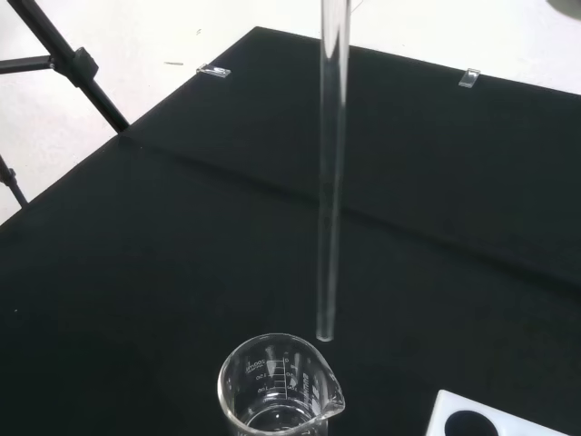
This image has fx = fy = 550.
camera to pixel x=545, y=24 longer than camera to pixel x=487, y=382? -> yes
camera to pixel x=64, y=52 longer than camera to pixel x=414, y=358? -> yes
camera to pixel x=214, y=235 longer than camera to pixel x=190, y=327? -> yes
